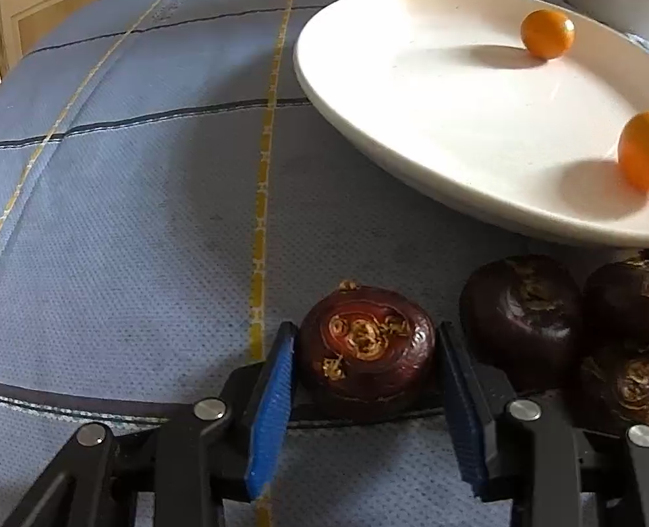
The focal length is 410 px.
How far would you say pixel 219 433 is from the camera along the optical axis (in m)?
0.076

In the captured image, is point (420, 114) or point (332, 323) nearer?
point (332, 323)

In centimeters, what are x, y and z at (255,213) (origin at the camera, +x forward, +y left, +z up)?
(16.6, 2.9, 2.1)

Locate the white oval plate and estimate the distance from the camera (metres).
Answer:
(437, 116), 0.186 metres

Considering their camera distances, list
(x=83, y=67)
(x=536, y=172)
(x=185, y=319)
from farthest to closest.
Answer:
(x=83, y=67) > (x=536, y=172) > (x=185, y=319)

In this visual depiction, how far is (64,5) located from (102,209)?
1099 mm

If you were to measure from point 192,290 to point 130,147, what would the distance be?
0.106 metres

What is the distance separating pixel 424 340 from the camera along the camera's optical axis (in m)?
0.107

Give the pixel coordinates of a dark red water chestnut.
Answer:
[364,361]

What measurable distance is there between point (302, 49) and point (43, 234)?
0.156m

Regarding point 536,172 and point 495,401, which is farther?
point 536,172

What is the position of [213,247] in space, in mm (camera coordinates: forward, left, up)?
(157, 44, 6)

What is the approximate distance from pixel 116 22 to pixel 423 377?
43.6 cm

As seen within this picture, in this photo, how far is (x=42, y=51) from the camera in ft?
1.011

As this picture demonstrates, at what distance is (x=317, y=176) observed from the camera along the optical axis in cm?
17.6

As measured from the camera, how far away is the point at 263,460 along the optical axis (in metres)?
0.076

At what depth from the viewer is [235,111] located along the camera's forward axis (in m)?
0.210

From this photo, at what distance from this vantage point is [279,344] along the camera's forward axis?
0.109 meters

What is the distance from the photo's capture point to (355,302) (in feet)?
0.376
